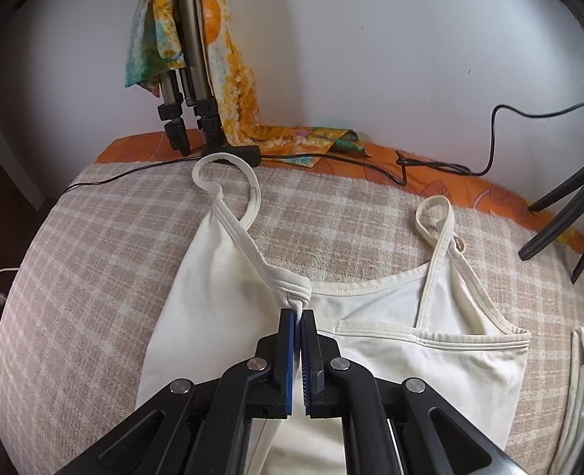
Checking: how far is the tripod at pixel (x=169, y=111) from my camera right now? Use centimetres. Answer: 23.1 cm
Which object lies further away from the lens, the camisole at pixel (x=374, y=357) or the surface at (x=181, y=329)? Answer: the surface at (x=181, y=329)
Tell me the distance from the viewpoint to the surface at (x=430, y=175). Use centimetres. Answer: 23.9 cm
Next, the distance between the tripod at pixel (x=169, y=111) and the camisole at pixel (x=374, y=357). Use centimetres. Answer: 30.8 cm
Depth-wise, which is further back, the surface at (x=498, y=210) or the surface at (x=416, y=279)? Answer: the surface at (x=498, y=210)
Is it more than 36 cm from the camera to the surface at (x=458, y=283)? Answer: no
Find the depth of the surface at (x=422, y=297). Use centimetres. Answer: 15.0 cm
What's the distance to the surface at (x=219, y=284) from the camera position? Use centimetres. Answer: 15.9 cm
